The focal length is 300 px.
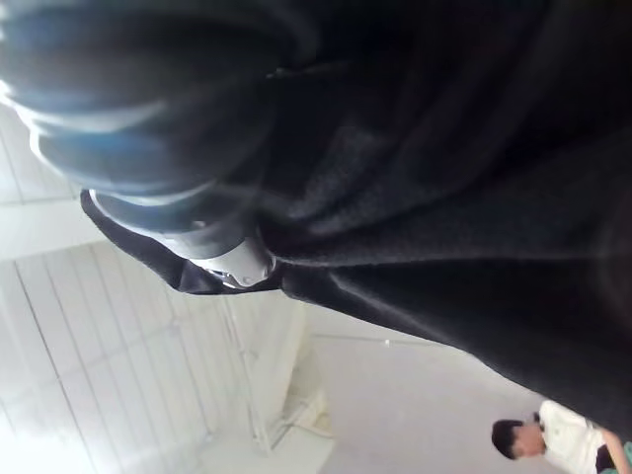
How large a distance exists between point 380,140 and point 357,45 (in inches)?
0.78

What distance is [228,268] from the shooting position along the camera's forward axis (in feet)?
0.305

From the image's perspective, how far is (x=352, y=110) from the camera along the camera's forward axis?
0.065 metres

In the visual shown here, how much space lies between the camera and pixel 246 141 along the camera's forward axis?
0.066 metres

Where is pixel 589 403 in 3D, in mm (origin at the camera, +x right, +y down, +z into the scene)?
(73, 40, 76)

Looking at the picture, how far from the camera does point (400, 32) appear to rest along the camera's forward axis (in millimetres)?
60

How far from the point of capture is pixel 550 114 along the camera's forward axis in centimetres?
6.1

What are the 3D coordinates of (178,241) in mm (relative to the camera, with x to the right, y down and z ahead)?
(-34, -2, 79)

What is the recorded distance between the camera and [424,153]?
0.065 m

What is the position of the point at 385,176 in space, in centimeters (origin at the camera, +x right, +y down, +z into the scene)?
(1.8, -1.6, 6.8)

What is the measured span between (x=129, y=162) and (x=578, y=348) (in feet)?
0.364

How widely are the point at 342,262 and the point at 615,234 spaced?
0.199 ft

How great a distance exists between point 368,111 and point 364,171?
1.3 centimetres

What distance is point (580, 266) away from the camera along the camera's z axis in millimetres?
70

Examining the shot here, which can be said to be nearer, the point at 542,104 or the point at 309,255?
the point at 542,104

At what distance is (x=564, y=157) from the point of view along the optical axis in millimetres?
62

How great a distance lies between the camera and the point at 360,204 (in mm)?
72

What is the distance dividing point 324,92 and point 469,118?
32mm

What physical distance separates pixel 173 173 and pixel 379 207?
4.7cm

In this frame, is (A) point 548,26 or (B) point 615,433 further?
(B) point 615,433
